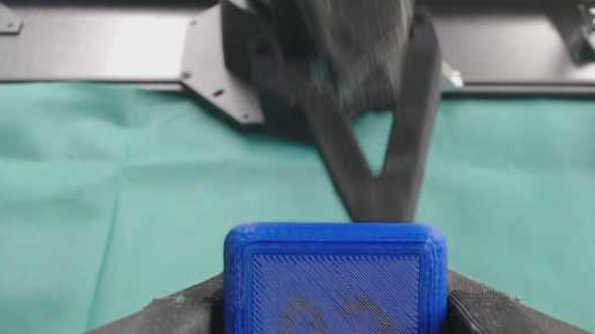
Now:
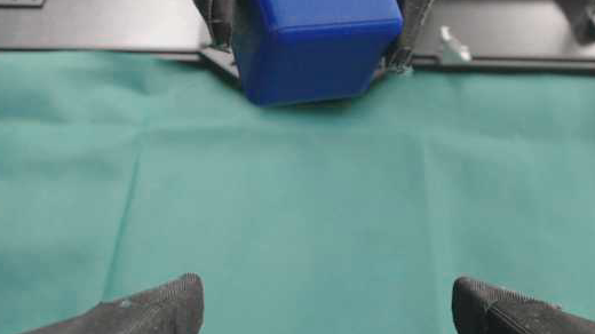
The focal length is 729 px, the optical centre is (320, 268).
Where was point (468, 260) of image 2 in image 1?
hidden
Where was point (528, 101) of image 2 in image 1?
[522, 128]
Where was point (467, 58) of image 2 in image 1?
[459, 84]
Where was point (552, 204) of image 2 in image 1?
[548, 238]
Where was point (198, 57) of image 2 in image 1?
[180, 87]
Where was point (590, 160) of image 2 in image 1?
[588, 191]
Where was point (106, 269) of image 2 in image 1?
[85, 318]
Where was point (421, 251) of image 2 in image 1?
hidden
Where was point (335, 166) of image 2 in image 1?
[323, 202]
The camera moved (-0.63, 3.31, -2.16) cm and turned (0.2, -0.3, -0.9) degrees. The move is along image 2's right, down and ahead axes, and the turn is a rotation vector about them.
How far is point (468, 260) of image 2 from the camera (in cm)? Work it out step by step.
In image 1: hidden, so can't triangulate
Depth ≈ 54.2 cm
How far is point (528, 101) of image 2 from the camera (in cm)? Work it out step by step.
In image 1: (522, 128)
Lens distortion: small
Corrected for the turn = (522, 128) rotated by (-0.2, 0.3, 0.9) degrees = (528, 134)
Disparity in y = 134 - 101 = 33 px
Pixels from centre = 134 - 268 = -134 px
Depth = (focal length * move down - pixels from centre * move ahead) / disparity = (729 * 3.31 - (-134) * (-2.16)) / 33 = (2412.99 - 289.44) / 33 = 2123.55 / 33 = 64.4 cm
